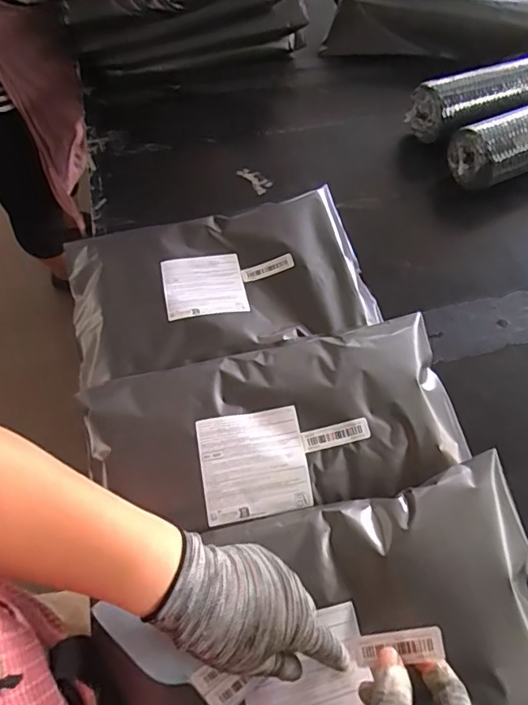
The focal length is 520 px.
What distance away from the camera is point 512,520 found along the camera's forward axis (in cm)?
46.4

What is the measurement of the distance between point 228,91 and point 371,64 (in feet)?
1.017

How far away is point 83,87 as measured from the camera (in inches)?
41.27

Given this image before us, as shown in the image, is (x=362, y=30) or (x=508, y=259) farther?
(x=362, y=30)

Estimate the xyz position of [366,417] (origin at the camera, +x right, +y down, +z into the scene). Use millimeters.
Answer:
(104, 65, 522)

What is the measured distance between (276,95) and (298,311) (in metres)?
0.629

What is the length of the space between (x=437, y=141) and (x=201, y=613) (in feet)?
2.732

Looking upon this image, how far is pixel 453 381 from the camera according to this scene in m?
0.643

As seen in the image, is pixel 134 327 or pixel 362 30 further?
pixel 362 30

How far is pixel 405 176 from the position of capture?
92.5 cm

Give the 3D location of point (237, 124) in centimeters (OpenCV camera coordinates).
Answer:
(-5.5, -47.5, 105.6)

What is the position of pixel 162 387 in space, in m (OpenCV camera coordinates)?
(-0.105, 0.035, 0.544)

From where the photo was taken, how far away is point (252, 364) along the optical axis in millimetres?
559

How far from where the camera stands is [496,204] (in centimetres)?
87.5

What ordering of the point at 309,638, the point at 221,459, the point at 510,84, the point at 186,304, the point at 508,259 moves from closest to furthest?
1. the point at 309,638
2. the point at 221,459
3. the point at 186,304
4. the point at 508,259
5. the point at 510,84

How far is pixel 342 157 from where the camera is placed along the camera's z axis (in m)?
0.914

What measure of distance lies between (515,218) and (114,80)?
806 millimetres

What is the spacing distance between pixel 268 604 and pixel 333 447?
0.186 metres

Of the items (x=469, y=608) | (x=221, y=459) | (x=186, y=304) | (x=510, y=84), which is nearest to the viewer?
(x=469, y=608)

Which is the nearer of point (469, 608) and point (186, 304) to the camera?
point (469, 608)

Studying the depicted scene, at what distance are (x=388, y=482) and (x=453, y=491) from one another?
63 millimetres

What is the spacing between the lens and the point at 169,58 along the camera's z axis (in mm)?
998

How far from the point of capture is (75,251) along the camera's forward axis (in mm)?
755
